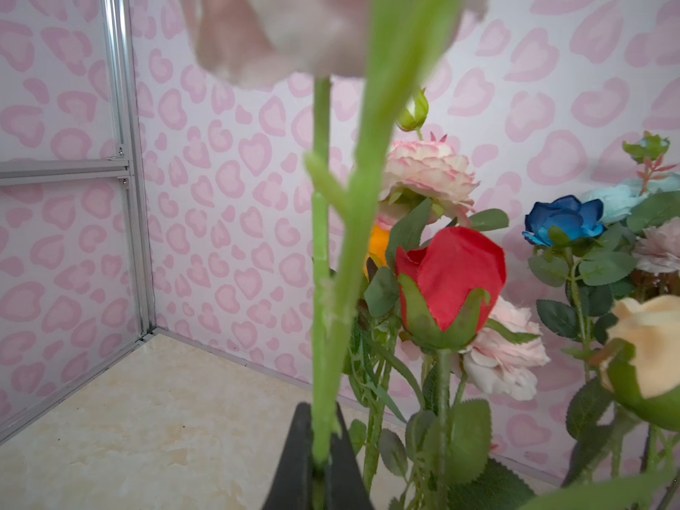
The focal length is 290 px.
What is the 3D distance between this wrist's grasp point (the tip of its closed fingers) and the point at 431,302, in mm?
83

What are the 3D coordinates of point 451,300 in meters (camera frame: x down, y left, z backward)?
(0.021, -0.055, -0.148)

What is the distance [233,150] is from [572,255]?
551 mm

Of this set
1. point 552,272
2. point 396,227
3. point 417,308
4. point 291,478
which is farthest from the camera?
point 552,272

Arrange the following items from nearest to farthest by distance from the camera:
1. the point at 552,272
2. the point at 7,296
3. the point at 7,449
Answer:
the point at 552,272
the point at 7,449
the point at 7,296

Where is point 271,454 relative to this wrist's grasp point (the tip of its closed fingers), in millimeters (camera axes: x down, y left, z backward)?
(277, 112, -395)

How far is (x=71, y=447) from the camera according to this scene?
42.9cm

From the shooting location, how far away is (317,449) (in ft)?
0.232

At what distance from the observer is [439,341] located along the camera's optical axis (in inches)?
5.86

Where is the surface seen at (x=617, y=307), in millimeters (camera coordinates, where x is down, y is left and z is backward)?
(27, -150, -170)

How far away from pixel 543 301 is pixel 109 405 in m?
0.713

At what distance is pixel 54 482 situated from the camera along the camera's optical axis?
1.260ft

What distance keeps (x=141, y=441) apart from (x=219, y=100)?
0.598m

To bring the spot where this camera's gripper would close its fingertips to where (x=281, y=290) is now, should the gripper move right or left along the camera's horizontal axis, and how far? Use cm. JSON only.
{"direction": "left", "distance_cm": 12.1}

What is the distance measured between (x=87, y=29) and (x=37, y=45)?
0.095m

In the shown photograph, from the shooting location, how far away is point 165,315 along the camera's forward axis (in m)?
0.730

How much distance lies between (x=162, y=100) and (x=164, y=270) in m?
0.369

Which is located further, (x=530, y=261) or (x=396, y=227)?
(x=530, y=261)

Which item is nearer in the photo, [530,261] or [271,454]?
[530,261]

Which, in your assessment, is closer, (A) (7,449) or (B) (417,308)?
(B) (417,308)

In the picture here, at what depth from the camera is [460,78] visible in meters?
0.452

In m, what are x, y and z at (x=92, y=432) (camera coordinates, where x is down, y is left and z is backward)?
(0.290, 0.433, -0.457)

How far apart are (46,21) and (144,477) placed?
70.7 centimetres

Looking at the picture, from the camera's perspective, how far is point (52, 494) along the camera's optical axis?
0.371 metres

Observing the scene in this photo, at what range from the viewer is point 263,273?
0.620 m

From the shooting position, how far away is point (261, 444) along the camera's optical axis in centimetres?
49.9

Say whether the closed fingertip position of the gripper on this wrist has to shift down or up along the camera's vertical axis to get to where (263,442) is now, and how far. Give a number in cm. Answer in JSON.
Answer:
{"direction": "down", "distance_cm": 26.7}
